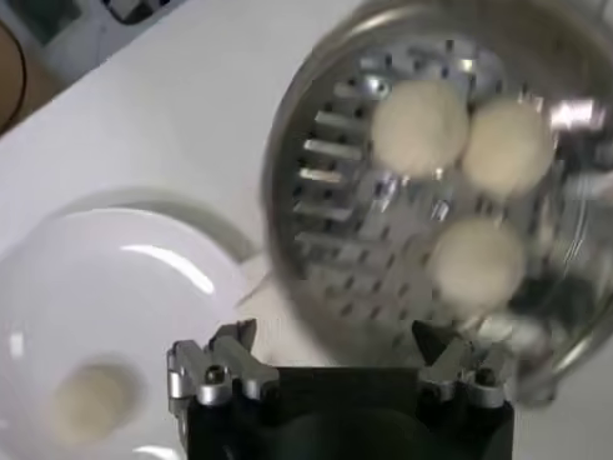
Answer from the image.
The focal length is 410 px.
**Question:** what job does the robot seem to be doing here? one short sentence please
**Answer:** it seems to be moving buns between the plate and the steamer.

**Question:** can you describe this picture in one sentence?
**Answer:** a gripper hovers over a white table with a shiny metal steamer pan holding three pale round buns and a white plate with one more bun on it.

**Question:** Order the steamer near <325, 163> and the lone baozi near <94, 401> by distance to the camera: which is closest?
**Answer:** The steamer is in front.

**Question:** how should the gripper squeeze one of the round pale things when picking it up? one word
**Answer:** gently

